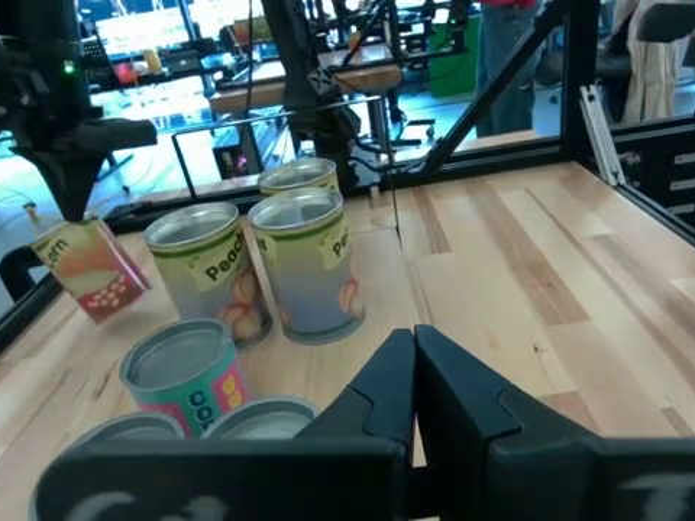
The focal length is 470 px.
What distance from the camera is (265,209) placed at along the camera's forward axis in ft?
1.102

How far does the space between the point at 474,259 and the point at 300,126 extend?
0.327 meters

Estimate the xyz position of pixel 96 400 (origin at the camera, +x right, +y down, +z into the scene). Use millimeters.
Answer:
(-217, 121, 410)

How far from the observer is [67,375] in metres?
0.450

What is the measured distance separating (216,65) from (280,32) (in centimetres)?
328.2

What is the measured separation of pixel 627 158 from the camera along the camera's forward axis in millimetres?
697

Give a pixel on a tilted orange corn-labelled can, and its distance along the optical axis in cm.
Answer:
[89,272], 47.4 cm

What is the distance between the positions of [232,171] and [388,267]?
2.321m

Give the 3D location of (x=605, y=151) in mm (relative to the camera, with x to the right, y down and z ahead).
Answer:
(351, -149, 621)

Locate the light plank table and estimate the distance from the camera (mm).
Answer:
[592, 275], 441 mm

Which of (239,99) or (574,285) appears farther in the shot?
(239,99)

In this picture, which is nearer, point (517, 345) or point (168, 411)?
point (168, 411)

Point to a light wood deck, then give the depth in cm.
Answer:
(377, 313), 37.5 cm

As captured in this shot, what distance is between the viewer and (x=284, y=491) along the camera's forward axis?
0.119 ft

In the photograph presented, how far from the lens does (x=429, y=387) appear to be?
8.5 centimetres

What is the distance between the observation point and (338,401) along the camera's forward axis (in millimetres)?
70

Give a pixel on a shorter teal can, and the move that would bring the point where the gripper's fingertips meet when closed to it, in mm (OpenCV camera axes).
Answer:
(188, 368), offset (-107, 43, 168)

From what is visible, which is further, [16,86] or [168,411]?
[16,86]

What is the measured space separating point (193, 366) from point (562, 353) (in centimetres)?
27.3

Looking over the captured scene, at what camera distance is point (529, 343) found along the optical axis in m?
0.378

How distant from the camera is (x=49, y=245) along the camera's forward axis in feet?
1.482
